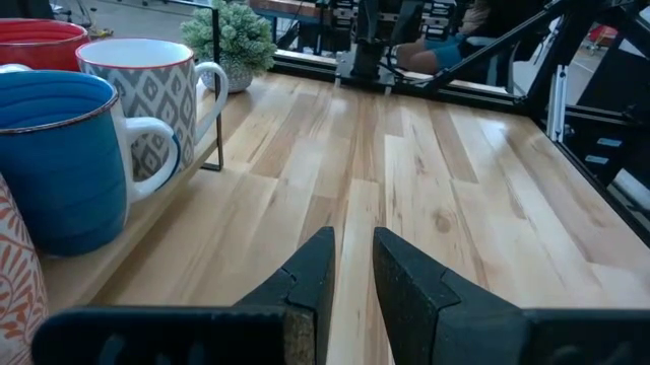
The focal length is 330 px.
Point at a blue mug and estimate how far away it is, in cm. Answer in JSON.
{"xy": [56, 163], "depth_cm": 17.4}
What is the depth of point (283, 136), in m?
0.492
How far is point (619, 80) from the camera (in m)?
2.490
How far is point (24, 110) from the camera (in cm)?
21.0
